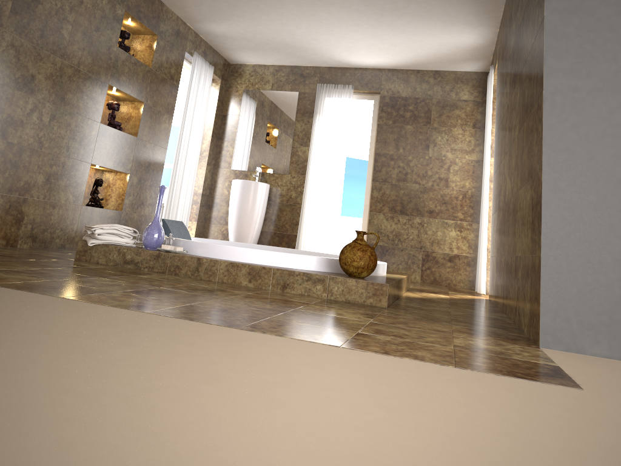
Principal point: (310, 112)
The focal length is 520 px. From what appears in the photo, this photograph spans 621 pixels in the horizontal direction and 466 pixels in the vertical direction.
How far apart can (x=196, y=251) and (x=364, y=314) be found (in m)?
1.35

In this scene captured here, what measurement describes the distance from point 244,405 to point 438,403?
43cm

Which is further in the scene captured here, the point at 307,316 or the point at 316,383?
the point at 307,316

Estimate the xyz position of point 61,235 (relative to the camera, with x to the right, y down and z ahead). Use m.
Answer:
(-1.99, 0.98, 4.18)

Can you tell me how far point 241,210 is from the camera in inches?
240

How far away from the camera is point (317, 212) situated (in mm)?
6291

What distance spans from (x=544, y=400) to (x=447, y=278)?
476 centimetres

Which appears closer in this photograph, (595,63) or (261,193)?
(595,63)

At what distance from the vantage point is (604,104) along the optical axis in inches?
88.7

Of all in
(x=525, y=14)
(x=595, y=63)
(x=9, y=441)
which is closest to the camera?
(x=9, y=441)

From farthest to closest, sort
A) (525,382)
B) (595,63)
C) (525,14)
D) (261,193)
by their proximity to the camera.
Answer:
(261,193) > (525,14) > (595,63) > (525,382)

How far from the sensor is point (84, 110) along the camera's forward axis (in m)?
4.36

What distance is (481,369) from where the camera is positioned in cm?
150

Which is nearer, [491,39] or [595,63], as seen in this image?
[595,63]

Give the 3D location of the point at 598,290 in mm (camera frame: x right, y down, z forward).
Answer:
(1144, 705, 2079)

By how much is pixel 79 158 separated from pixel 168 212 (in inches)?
60.7

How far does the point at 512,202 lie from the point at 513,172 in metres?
0.18

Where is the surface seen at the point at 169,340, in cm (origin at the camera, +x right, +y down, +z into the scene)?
(-37, 60, 139)

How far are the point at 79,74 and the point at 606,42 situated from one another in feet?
12.3

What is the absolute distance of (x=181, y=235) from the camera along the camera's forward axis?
432 cm

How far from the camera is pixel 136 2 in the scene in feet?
16.3

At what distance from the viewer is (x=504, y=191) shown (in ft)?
12.2

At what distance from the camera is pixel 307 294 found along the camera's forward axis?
2950 mm
